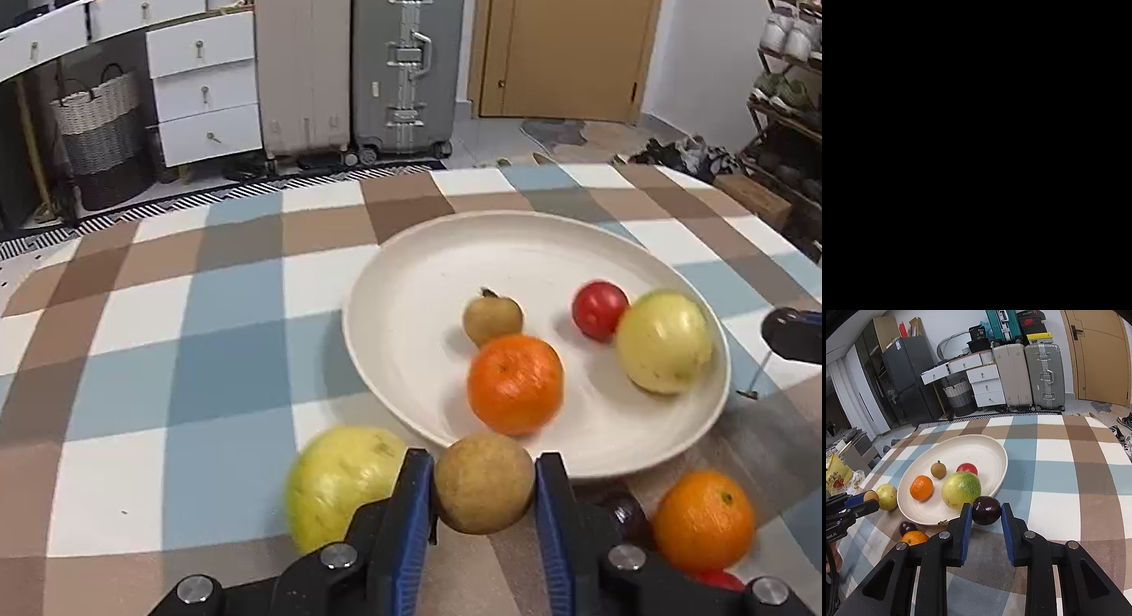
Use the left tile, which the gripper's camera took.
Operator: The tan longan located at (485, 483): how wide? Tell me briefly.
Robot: roughly 0.9 inches
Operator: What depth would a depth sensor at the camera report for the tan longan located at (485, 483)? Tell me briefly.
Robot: The depth is 4.1 inches.
